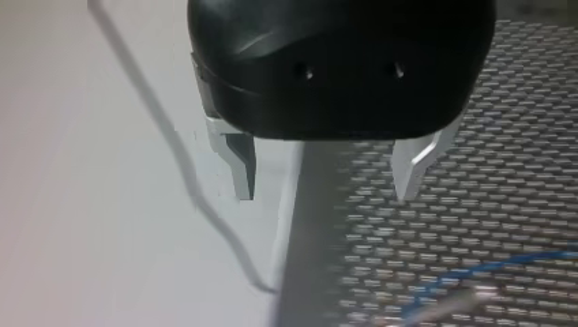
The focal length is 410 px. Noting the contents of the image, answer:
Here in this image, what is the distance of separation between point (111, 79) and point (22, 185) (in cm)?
14.2

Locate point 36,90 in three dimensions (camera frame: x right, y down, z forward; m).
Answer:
(-0.275, -0.092, 0.444)

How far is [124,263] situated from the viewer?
0.368 meters

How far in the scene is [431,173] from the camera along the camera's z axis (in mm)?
419

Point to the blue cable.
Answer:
(491, 267)

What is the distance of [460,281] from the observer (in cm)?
37.5

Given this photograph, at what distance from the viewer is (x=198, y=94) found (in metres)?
0.451

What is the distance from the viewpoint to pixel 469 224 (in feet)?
1.309

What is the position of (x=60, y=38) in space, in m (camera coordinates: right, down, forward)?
(-0.268, -0.158, 0.478)

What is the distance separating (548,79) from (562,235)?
7.38 inches

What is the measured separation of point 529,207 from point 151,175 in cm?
37.2

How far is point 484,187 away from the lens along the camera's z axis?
0.416 metres

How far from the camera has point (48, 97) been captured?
1.447 ft

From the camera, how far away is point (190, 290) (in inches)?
14.18

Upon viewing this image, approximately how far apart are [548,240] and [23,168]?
51.0 centimetres

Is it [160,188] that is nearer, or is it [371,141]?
[160,188]

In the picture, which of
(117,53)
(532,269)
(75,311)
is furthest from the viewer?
(117,53)

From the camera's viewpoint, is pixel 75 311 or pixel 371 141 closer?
pixel 75 311
